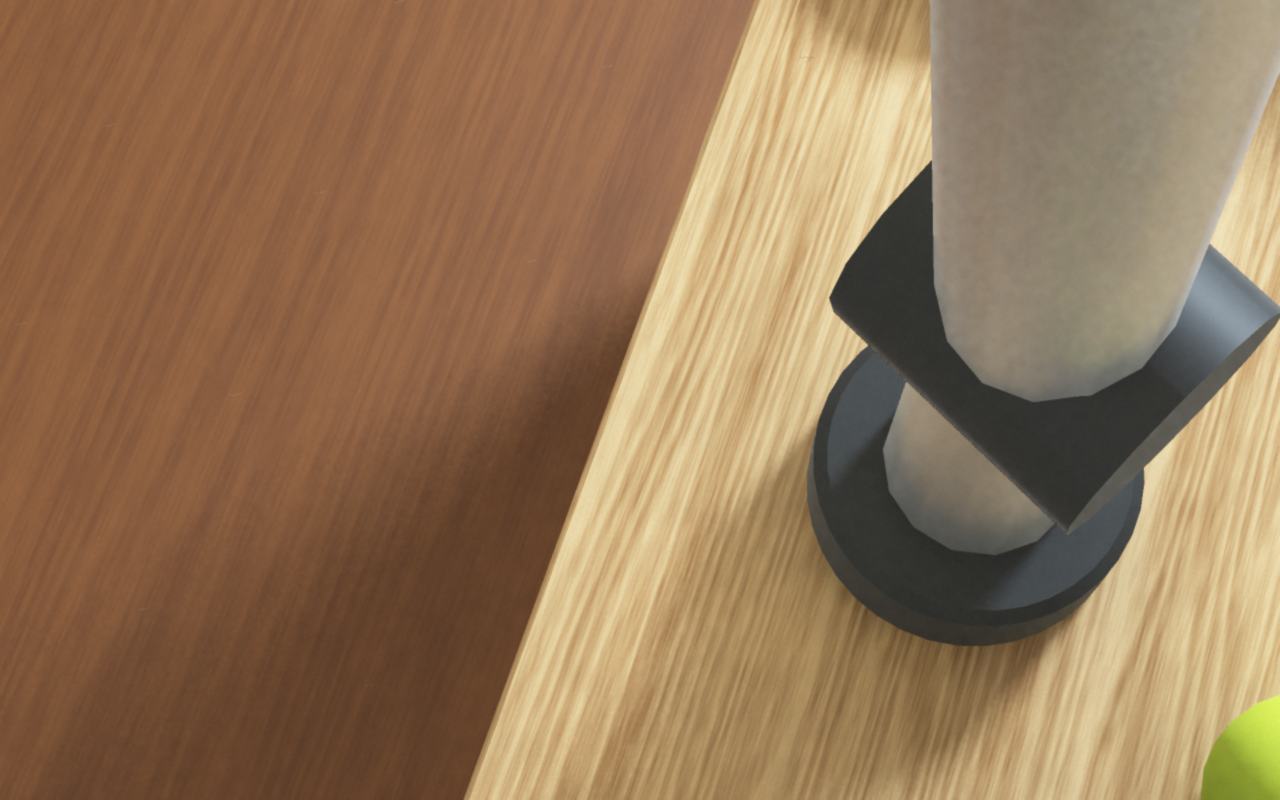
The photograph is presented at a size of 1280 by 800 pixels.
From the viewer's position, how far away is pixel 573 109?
67.99 inches

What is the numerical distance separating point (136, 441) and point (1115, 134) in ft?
4.34

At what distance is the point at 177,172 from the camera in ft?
5.61

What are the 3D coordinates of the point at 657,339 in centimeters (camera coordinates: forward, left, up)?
(80.8, -0.6, 2.0)

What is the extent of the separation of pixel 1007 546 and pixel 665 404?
0.13 meters

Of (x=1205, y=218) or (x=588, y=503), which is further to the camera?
(x=588, y=503)

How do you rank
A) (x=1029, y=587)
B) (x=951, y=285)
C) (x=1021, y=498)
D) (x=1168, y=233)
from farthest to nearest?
(x=1029, y=587), (x=1021, y=498), (x=951, y=285), (x=1168, y=233)

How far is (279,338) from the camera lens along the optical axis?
5.478 feet

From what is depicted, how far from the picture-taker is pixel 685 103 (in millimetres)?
1729

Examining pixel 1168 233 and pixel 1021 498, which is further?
pixel 1021 498

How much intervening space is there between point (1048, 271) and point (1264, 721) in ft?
0.95

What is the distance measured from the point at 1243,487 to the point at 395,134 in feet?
3.34

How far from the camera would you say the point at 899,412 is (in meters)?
0.72

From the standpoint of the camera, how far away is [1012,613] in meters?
0.74

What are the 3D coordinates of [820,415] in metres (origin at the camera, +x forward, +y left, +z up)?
(0.767, -0.057, -0.005)

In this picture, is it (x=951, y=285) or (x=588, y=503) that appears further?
(x=588, y=503)

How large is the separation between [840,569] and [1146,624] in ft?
0.33

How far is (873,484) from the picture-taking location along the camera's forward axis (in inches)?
29.77

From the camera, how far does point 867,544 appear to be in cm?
75.0

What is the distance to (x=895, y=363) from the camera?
2.078 ft

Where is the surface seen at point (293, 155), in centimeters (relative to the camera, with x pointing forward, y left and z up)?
(171.3, 24.3, 17.1)

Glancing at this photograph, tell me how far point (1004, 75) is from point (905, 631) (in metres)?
0.41

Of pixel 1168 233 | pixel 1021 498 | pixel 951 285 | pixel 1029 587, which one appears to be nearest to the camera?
pixel 1168 233
